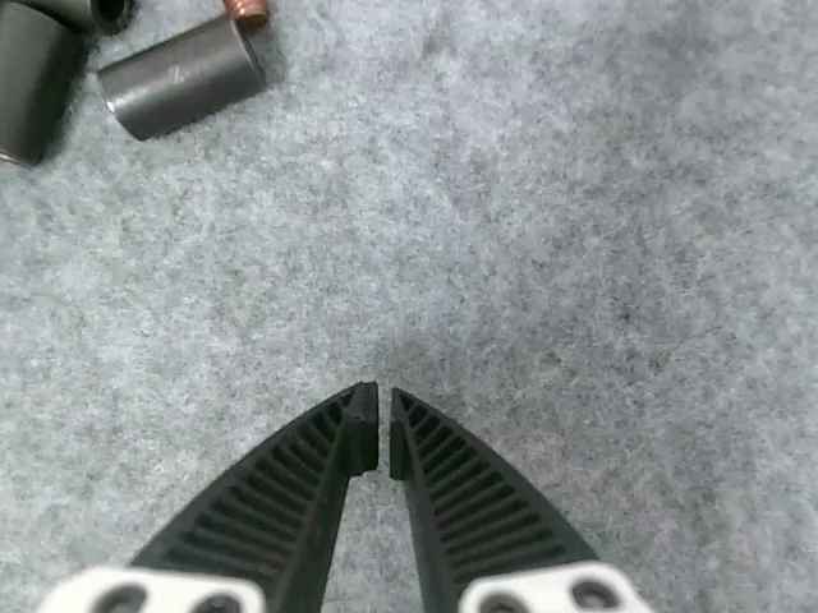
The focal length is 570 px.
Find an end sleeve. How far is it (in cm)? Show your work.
Location: (182, 75)
Endpoints: (111, 111), (251, 48)
Size in the image = √((251 - 111)² + (111 - 48)²) = 154 px
True size ≈ 3.5 cm
Distance from the camera = focal length · true size / size in the image = 570 · 3.5 / 154 = 13.0 cm
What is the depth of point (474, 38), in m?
0.14
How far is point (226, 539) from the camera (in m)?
0.08
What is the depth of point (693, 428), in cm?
13.5
